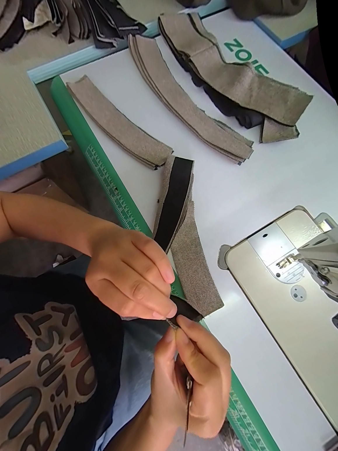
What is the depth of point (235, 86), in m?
0.339
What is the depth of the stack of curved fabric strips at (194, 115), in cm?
36.1
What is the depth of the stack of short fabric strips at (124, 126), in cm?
34.2
